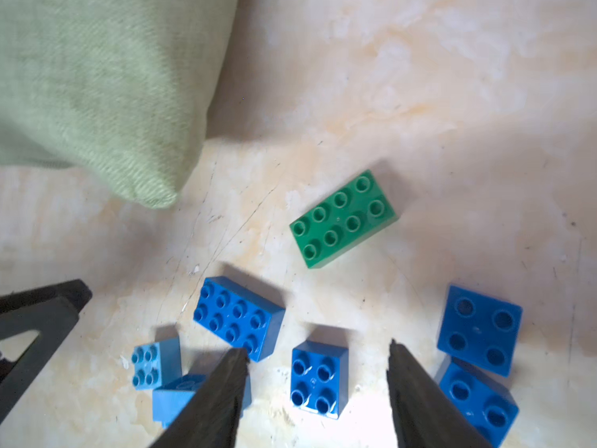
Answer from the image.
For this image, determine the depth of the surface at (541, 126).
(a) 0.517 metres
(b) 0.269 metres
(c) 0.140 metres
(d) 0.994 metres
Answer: c
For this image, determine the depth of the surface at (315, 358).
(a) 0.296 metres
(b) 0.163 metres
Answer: b
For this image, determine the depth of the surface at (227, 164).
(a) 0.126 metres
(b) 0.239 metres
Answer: b
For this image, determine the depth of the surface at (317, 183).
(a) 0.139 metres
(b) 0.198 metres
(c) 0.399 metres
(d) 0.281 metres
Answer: b
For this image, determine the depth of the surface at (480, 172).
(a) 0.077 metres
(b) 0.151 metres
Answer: b
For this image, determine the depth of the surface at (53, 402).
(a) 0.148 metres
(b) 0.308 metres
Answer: b
